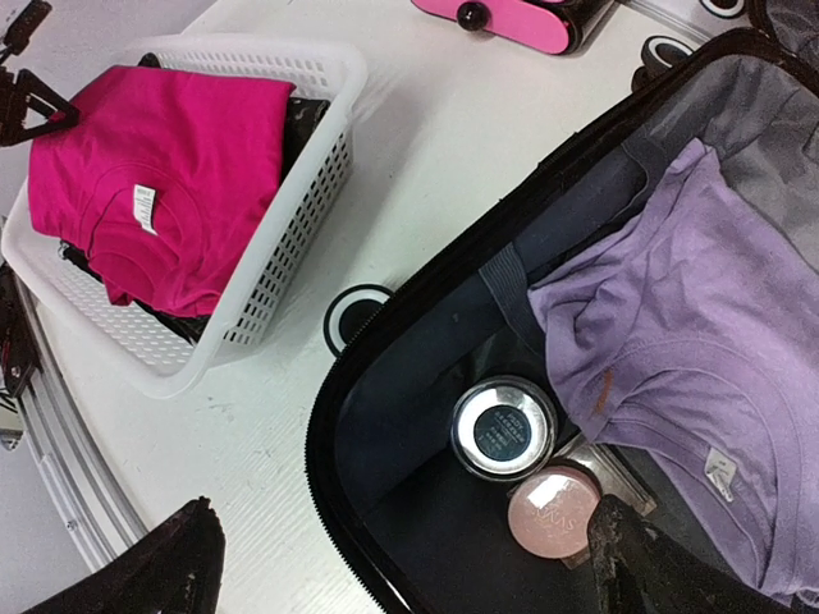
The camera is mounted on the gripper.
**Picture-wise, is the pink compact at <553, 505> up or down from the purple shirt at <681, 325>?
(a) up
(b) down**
b

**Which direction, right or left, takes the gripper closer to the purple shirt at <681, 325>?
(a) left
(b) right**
b

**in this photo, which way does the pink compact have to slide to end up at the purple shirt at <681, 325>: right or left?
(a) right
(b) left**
a

